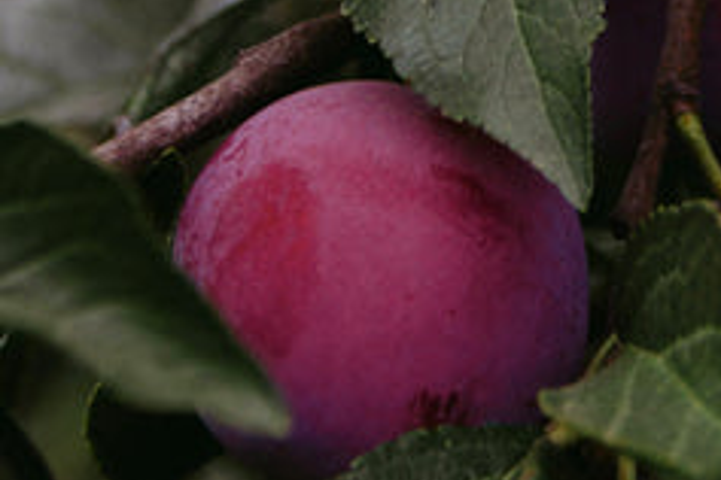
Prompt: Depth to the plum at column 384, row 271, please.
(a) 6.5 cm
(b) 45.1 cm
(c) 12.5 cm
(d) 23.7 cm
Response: d

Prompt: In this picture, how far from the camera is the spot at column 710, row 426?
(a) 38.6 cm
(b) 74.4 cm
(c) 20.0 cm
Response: c

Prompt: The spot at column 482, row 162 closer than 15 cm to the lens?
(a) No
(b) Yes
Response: a

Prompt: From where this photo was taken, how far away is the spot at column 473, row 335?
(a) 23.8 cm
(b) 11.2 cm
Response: a

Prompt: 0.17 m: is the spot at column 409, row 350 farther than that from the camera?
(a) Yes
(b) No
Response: a

